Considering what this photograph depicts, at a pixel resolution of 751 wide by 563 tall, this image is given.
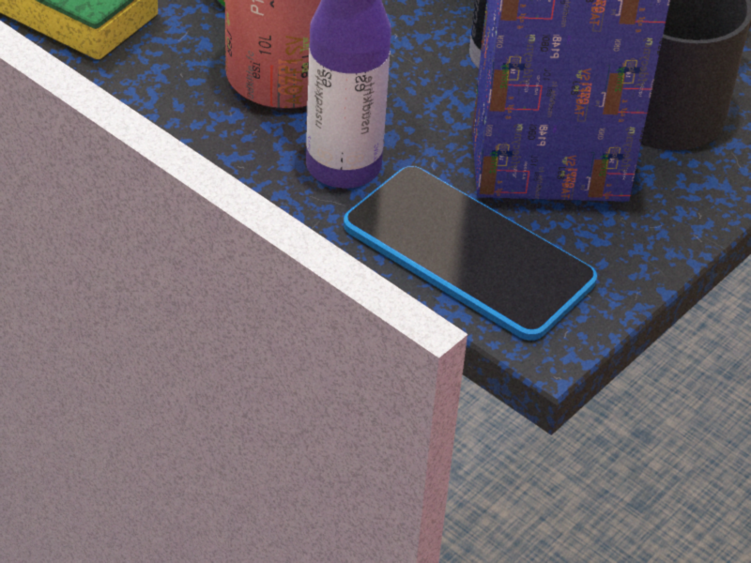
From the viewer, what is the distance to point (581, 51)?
1.044 m

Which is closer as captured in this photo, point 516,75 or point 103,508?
point 516,75

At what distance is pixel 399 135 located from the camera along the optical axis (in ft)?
3.811

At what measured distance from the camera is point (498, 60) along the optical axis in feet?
3.438

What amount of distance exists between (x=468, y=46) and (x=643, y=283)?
235mm

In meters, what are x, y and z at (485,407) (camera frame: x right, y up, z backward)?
(0.133, -0.152, -2.229)

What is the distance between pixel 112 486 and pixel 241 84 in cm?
26.5

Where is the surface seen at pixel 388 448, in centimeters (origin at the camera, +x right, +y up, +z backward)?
(0.6, -8.1, -90.4)

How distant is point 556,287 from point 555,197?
83 millimetres

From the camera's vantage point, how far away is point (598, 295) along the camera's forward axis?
1.072m

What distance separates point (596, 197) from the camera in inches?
44.31

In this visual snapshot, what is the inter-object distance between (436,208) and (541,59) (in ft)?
0.378

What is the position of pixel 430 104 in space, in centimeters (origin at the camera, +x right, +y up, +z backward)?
(3.5, 11.3, -118.4)

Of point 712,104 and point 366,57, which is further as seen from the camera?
point 712,104

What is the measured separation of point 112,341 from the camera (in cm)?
104.9

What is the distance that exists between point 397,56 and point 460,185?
0.419 feet

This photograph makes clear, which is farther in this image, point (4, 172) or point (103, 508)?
point (103, 508)

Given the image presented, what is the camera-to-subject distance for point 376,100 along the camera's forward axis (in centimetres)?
108.5

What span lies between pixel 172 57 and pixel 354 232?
0.202m

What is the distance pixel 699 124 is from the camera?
1.153m

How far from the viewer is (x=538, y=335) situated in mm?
1042
